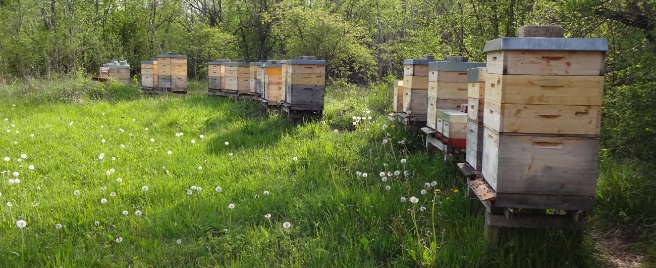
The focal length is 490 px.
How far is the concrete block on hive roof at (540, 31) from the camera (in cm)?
349.0
